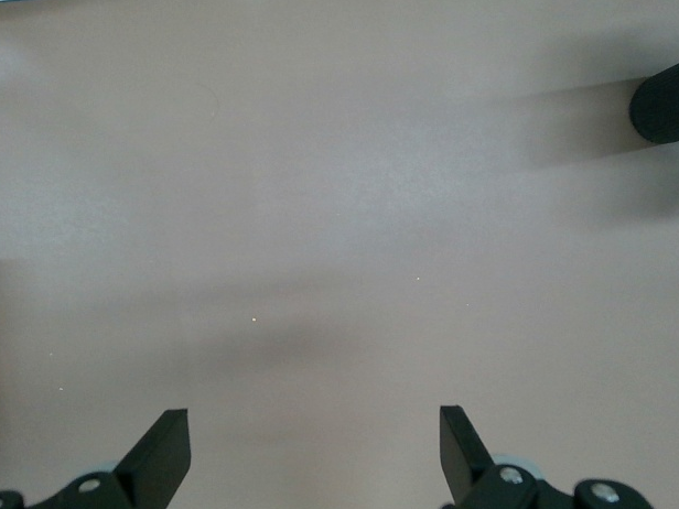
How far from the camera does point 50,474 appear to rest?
25.81 inches

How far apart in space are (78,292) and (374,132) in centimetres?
49.1

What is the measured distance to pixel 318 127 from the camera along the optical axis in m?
0.600

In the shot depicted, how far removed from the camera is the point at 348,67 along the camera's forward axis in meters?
0.591

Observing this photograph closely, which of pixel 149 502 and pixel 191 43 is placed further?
pixel 191 43

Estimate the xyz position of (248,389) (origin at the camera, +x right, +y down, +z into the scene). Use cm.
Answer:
(-13.6, 20.2, 63.5)

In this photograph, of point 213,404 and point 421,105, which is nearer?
point 421,105

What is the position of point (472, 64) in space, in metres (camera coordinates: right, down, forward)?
(0.183, -0.262, 0.586)

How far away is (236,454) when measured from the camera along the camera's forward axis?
0.645m

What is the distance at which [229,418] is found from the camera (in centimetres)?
64.0

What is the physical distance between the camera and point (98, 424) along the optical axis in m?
0.646

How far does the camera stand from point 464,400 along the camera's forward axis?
0.627 m

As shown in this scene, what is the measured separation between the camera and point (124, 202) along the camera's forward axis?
616 millimetres

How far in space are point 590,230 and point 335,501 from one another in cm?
55.3

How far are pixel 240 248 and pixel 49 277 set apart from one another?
0.952 feet

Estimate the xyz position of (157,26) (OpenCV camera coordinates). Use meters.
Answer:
(-0.254, -0.317, 0.594)

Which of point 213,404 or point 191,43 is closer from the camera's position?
point 191,43

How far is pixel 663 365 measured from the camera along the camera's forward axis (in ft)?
2.011

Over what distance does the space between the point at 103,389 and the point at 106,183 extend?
0.309 m

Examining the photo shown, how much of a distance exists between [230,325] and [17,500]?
541 millimetres

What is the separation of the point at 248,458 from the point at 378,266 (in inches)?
13.98
